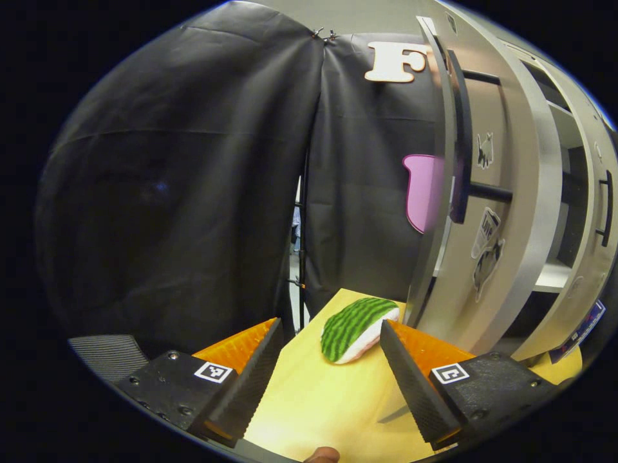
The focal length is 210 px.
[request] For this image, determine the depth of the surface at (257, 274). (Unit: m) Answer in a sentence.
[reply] The surface at (257, 274) is at a depth of 0.591 m.
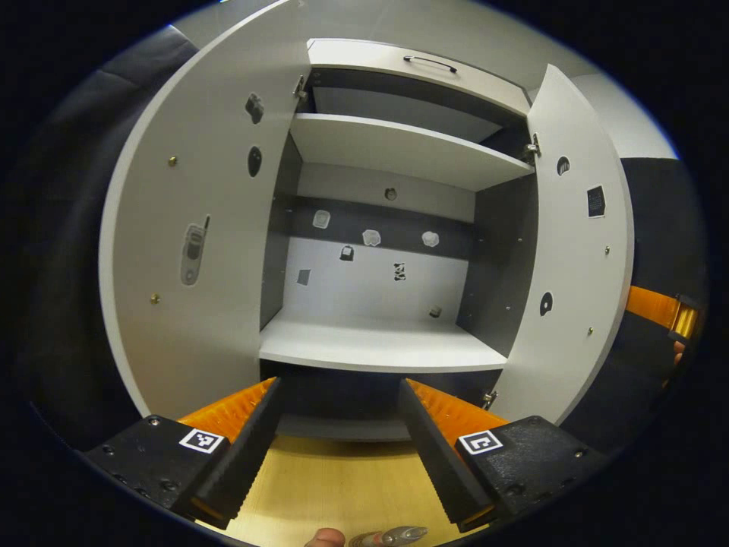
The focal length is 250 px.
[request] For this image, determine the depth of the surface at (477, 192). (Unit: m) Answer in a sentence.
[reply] The surface at (477, 192) is at a depth of 0.590 m.
